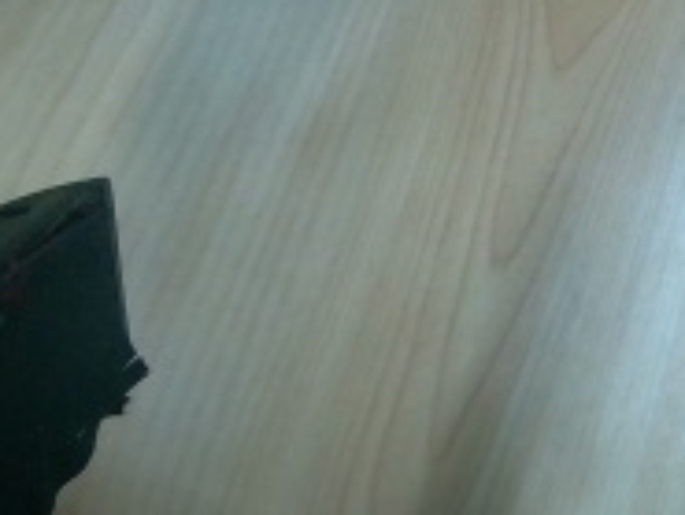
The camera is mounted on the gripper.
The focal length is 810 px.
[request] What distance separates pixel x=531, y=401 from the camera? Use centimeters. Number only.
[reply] 19.2
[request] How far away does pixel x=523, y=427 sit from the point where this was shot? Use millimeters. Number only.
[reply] 190
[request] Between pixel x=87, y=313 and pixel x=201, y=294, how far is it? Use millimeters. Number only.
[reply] 132
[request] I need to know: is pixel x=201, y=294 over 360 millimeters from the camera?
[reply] No.
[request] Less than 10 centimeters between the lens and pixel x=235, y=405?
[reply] No.
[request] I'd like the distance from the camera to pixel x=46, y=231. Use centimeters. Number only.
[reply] 7.2
